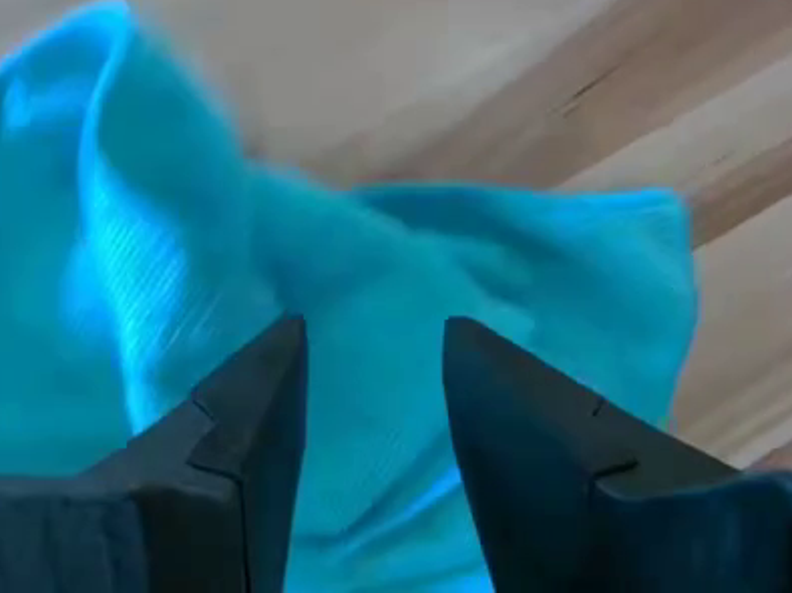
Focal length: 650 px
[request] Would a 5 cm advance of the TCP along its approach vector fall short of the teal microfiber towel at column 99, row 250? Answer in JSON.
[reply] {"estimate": false}
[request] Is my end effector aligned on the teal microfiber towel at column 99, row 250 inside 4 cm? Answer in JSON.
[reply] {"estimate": false}
